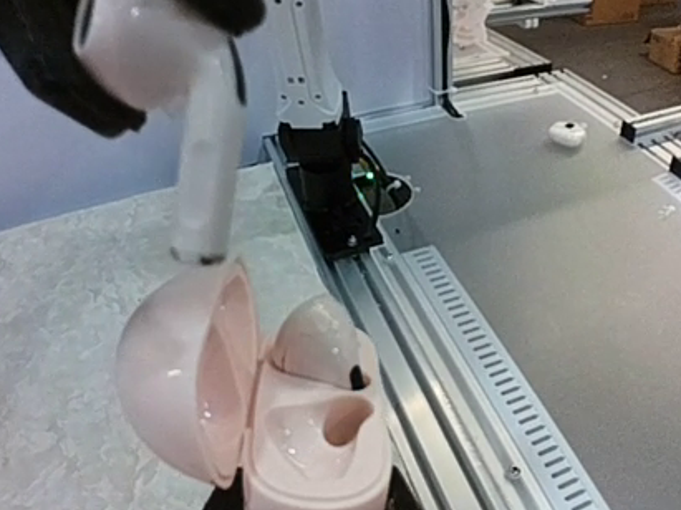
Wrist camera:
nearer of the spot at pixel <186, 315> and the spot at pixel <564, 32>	the spot at pixel <186, 315>
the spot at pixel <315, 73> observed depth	0.508 m
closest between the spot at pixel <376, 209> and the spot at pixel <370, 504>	the spot at pixel <370, 504>
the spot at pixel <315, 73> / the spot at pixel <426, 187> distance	0.254 m
